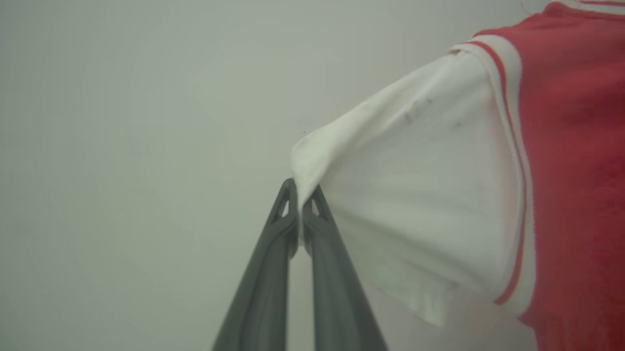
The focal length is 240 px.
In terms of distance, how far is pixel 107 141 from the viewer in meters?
0.325

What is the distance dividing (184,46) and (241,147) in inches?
6.60

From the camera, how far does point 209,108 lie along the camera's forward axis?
0.344m

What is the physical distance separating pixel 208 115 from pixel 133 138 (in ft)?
0.358

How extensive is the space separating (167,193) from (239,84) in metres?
0.188

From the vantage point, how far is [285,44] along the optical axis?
1.166 ft

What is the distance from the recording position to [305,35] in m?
0.359

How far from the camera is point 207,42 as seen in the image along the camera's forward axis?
1.121 ft

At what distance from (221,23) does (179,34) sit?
0.062 meters

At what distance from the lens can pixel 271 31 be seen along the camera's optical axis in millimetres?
352

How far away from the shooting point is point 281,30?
0.354 meters

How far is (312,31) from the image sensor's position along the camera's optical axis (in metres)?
0.360

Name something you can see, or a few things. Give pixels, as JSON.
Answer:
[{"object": "garment", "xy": [464, 185]}]

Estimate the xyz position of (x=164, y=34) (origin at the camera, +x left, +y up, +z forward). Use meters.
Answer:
(0.211, 0.192, 0.333)

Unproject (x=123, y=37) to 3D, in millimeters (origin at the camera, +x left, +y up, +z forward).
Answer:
(266, 186, 325)
